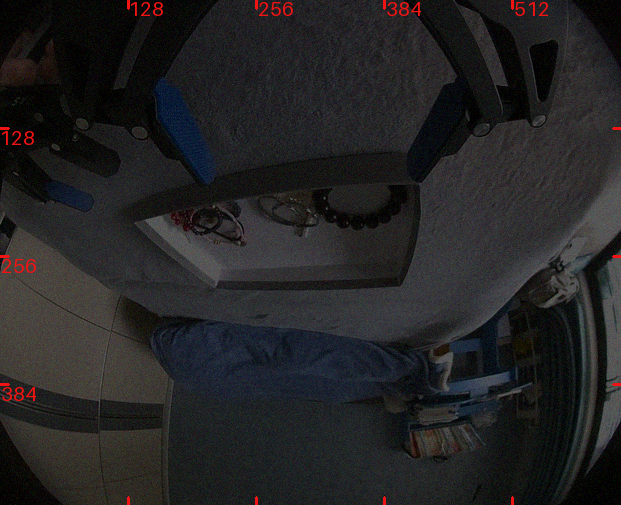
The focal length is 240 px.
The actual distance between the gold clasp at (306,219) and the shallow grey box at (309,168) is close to 79 mm.
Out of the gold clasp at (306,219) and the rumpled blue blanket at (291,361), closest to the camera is the gold clasp.
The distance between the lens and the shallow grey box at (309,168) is 174 mm.
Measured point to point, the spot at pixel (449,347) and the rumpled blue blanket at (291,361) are 694 mm apart.
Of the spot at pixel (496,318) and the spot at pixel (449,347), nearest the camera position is the spot at pixel (449,347).
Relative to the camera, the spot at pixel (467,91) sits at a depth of 46 mm.
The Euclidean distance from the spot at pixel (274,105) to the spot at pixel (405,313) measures 539 mm.
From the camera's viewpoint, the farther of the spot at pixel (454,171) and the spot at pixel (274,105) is the spot at pixel (454,171).
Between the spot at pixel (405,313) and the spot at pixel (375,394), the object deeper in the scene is the spot at pixel (375,394).
